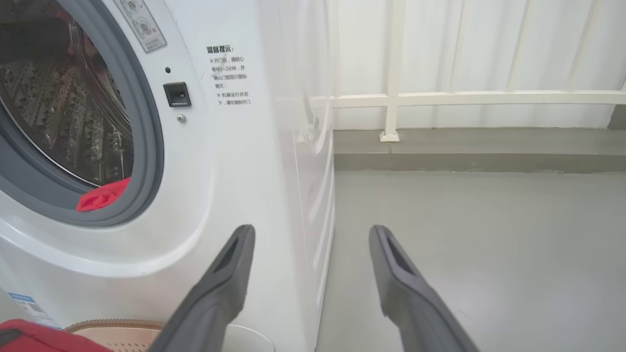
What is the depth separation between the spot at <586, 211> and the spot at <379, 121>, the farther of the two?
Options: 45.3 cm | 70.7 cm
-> 45.3 cm
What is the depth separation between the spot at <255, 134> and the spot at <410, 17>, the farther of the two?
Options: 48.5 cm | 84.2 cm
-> 84.2 cm
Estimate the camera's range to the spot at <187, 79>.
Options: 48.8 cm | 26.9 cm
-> 26.9 cm
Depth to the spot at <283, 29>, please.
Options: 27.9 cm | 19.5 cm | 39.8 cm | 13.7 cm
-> 27.9 cm
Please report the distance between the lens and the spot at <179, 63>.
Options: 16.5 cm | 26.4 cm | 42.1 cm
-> 26.4 cm
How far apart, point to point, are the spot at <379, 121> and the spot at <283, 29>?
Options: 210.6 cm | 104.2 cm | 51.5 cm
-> 104.2 cm
